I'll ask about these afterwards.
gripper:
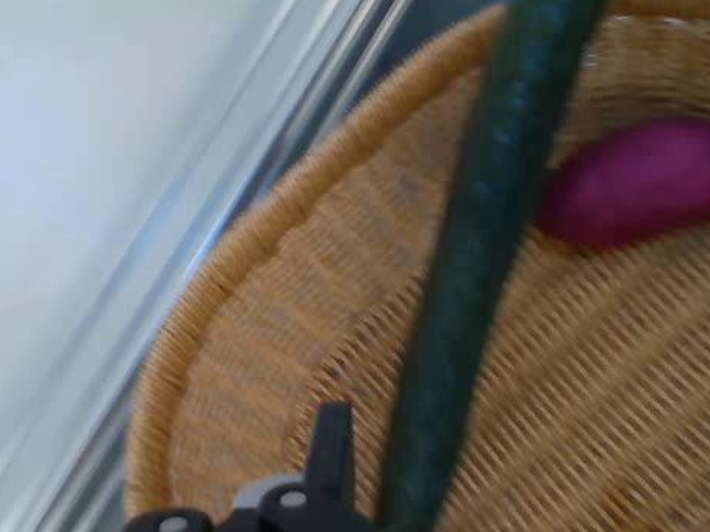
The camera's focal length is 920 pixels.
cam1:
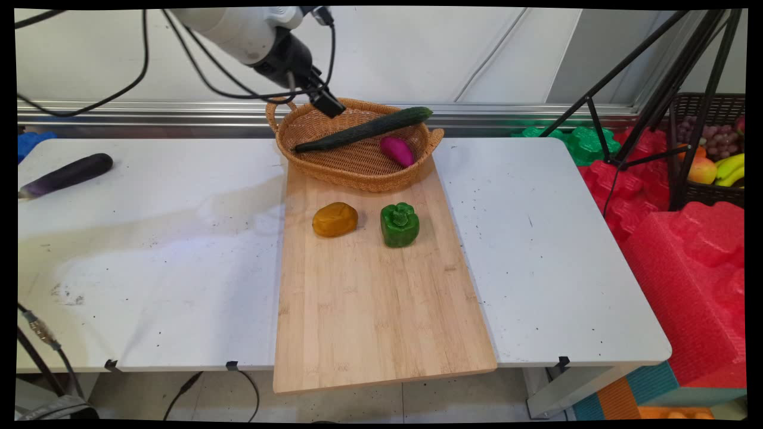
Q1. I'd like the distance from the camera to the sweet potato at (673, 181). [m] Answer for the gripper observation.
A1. roughly 0.385 m

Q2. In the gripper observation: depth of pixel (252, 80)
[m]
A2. roughly 0.576 m

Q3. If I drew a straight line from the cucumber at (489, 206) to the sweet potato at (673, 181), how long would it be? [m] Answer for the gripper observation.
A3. roughly 0.078 m

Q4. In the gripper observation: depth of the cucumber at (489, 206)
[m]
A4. roughly 0.384 m

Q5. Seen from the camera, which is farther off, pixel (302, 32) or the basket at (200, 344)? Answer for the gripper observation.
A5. pixel (302, 32)

